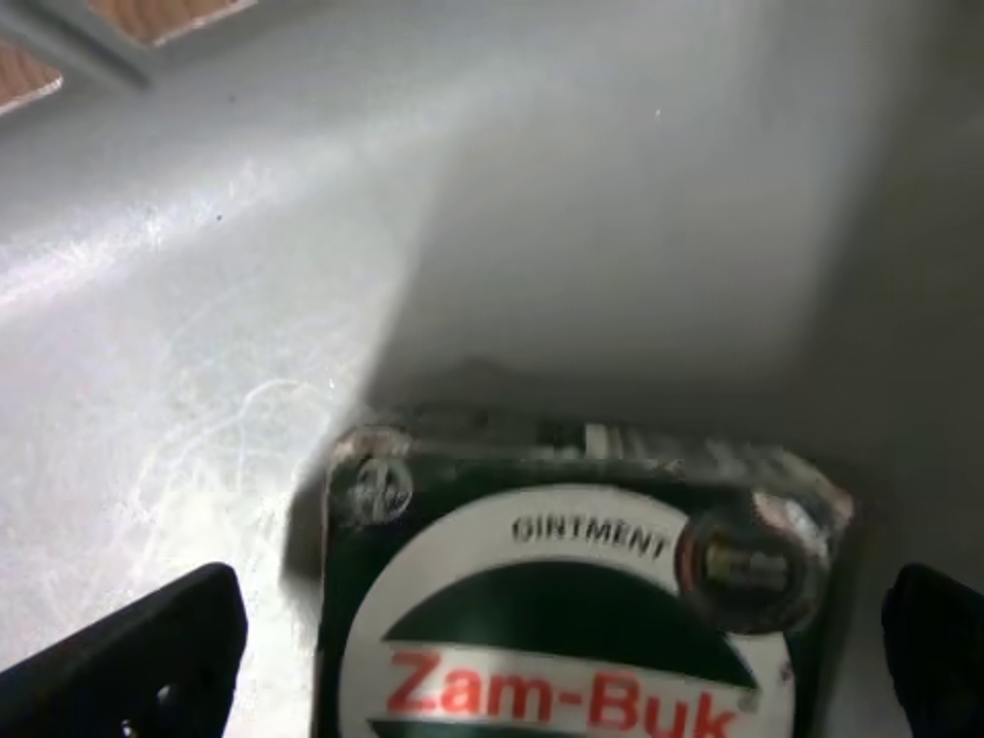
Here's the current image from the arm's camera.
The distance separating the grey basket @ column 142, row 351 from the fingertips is 7.5 cm.
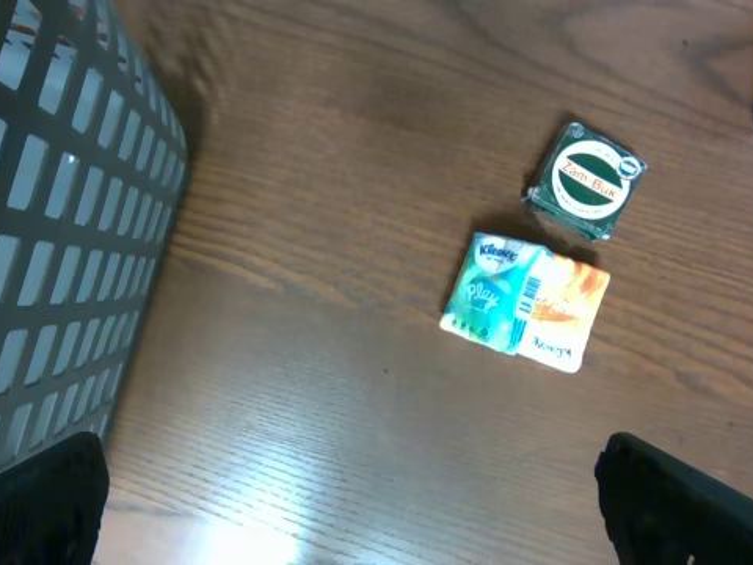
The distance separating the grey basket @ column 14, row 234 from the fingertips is 15.9 cm.
